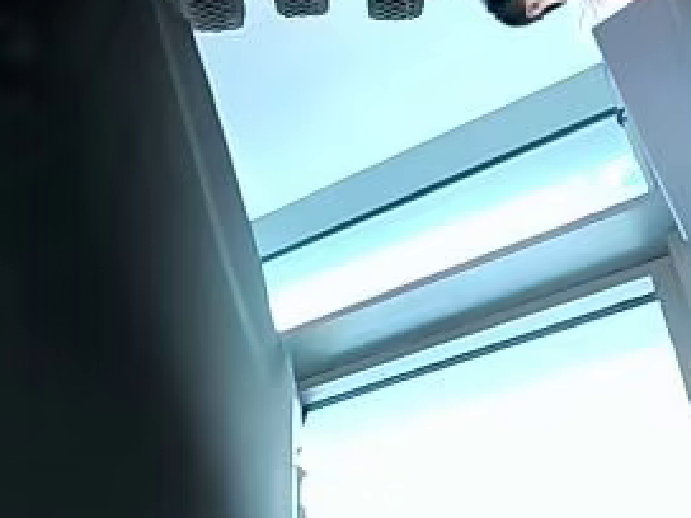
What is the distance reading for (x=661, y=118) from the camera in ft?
3.336

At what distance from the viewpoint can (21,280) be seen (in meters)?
0.050

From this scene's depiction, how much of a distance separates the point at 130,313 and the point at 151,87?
1.7 centimetres

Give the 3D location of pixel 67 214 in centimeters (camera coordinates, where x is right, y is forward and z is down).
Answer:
(-1.8, 5.0, -0.3)

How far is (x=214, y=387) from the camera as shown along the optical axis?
0.208ft

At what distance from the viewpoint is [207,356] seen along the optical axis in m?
0.062

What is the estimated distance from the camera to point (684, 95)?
3.310 ft

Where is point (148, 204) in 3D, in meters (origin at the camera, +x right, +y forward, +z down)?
(-0.014, 0.055, -0.004)

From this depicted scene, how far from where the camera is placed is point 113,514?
0.192 feet

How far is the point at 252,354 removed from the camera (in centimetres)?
7.2

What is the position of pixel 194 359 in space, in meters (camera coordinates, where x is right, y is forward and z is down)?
(-0.012, 0.060, 0.007)

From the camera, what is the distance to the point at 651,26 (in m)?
0.949

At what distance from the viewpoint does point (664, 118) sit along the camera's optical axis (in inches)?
40.07

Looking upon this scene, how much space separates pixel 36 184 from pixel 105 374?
0.047 ft
